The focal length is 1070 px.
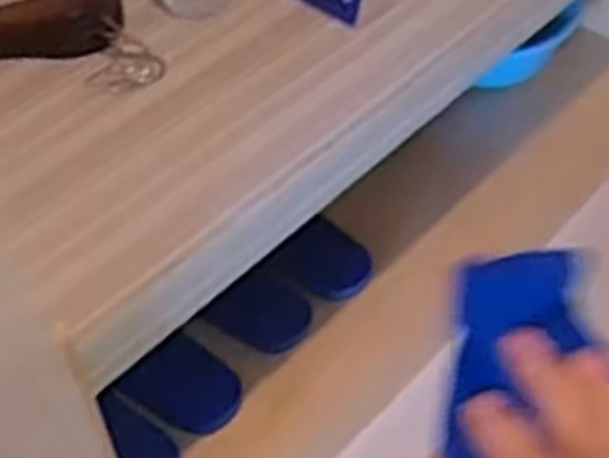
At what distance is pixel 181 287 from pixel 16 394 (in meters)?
0.146

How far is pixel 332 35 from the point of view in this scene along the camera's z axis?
0.951 m

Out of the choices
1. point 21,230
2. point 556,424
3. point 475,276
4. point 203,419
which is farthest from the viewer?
point 203,419

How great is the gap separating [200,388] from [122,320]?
0.397 m

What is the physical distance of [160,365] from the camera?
116.4 cm

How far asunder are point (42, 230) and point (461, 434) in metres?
0.521

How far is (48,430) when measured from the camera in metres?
0.743

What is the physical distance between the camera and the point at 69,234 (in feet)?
2.634

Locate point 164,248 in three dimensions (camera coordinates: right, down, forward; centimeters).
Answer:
(-10.5, 1.4, 80.8)

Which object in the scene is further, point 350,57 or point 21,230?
point 350,57

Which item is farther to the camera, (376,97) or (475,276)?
(376,97)

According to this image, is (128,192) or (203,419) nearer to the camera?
(128,192)

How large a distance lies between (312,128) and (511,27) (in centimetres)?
22.9

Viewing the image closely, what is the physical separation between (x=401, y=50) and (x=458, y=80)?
0.227ft

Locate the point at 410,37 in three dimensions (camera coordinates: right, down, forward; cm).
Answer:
(9.3, -16.8, 92.9)

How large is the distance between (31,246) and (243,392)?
42.3 cm

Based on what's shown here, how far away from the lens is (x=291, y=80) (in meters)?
0.916

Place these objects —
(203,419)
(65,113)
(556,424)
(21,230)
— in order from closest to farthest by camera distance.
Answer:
(556,424)
(21,230)
(65,113)
(203,419)

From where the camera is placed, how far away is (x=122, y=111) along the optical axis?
0.892 m

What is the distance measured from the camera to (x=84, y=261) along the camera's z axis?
790mm

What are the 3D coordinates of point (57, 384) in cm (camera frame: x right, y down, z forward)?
(-16.8, 10.6, 73.7)

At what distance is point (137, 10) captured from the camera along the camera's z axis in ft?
3.226

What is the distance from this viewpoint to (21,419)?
0.723 meters
